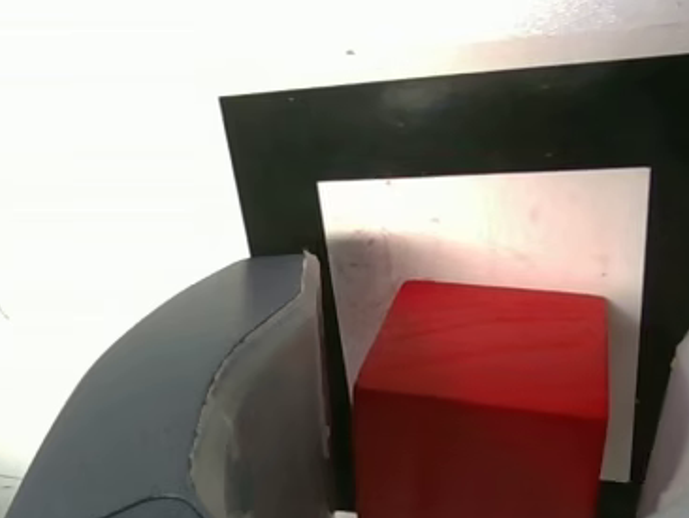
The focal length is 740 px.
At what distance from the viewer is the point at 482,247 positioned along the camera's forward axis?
0.146 meters

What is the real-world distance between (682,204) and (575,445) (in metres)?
0.049

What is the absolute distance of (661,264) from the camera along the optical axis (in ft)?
0.452

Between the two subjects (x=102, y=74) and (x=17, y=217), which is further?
(x=17, y=217)

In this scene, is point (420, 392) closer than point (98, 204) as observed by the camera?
Yes

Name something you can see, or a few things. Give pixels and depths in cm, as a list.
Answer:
- red cube (484, 417): 11.5 cm

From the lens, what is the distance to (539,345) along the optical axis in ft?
0.418

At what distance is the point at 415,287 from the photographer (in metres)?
0.150

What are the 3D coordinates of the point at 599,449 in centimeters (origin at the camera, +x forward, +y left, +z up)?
(11.1, -3.9, -2.9)

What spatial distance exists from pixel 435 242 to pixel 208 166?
5.0cm

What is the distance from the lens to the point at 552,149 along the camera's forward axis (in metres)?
0.135

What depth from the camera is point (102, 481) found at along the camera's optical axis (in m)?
0.075

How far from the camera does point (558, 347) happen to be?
0.415 feet

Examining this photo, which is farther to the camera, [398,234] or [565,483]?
[398,234]

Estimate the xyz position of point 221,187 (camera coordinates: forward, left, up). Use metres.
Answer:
(0.157, 0.026, 0.015)

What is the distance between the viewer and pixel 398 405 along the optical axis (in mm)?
119

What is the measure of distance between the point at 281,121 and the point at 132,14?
0.118 ft
